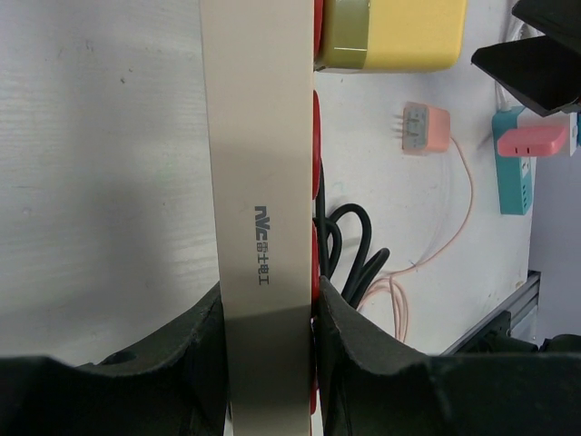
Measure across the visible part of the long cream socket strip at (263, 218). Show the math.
Actual size ≈ 2.6 cm
Edges: (215, 218), (310, 218)
Size in the image = 310 - 215 = 95 px
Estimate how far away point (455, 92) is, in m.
0.401
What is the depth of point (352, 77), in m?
0.279
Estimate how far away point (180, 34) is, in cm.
18.4
